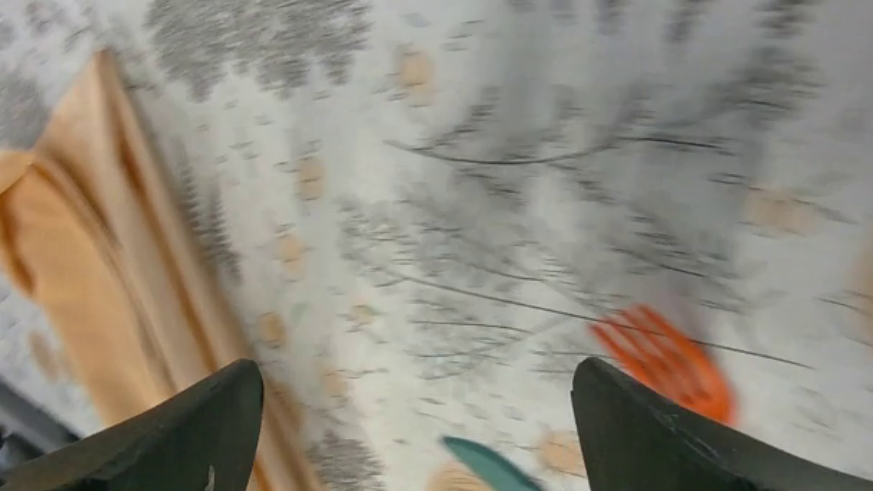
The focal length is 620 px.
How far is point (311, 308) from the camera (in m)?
0.258
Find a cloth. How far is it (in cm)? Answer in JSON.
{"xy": [81, 225], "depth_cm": 32.1}
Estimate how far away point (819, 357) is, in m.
0.154
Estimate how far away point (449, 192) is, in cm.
20.1
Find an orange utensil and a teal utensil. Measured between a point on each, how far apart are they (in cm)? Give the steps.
Orange utensil: pixel (662, 357), depth ~ 17.7 cm
Teal utensil: pixel (514, 484), depth ~ 22.4 cm
Gap in the image plane ~ 6.1 cm
Depth gap = 22.4 - 17.7 = 4.7 cm
Straight-line distance = sqrt(gap in the image plane**2 + depth gap**2) = sqrt(6.1**2 + 4.7**2) = 7.7 cm
